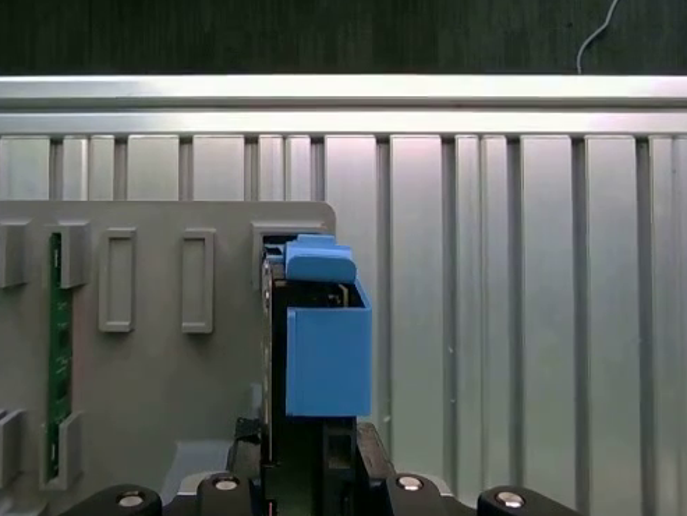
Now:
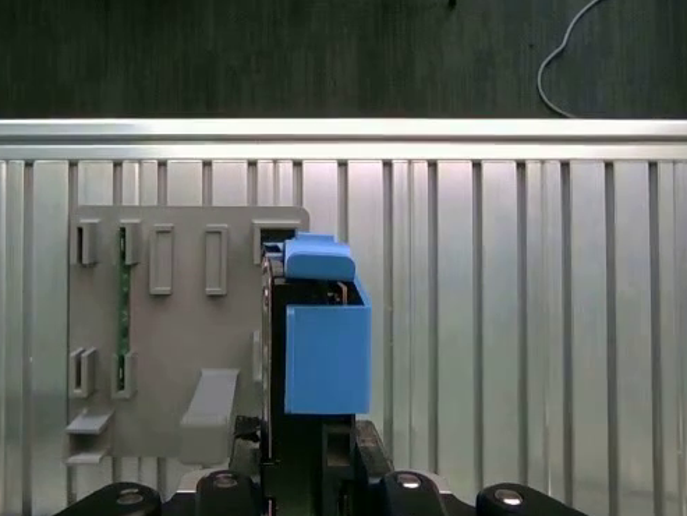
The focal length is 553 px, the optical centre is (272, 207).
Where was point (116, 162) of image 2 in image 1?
[54, 138]
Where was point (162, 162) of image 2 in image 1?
[121, 138]
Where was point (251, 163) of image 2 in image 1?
[250, 140]
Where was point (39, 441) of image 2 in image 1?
out of view
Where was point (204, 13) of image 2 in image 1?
out of view
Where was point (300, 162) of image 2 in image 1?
[321, 138]
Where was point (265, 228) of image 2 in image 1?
[270, 233]
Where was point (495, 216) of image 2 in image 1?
[604, 217]
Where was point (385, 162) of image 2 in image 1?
[443, 138]
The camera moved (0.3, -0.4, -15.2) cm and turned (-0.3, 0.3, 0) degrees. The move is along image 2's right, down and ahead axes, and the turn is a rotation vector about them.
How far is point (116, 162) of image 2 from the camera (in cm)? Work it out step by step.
Same point in image 1: (54, 138)
Lens distortion: small
With the camera's turn undone = (54, 138) rotated by (0.3, -0.3, 0) degrees = (51, 135)
Parallax in x = 51 − 116 = -65 px
Pixels from centre = 51 − 272 = -221 px
Depth = (focal length × move right − pixels from centre × move ahead) ÷ parallax = (553 × 0.3 − (-221) × (-15.2)) ÷ (-65) = (165.9 − 3359.2) ÷ (-65) = -3193.3 ÷ (-65) = 49.1 cm
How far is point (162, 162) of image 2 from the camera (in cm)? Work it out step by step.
Same point in image 1: (121, 138)
Lens distortion: small
With the camera's turn undone = (121, 138) rotated by (0.3, -0.3, 0) degrees = (118, 135)
Parallax in x = 118 − 162 = -44 px
Pixels from centre = 118 − 272 = -154 px
Depth = (focal length × move right − pixels from centre × move ahead) ÷ parallax = (553 × 0.3 − (-154) × (-15.2)) ÷ (-44) = (165.9 − 2340.8) ÷ (-44) = -2174.9 ÷ (-44) = 49.4 cm
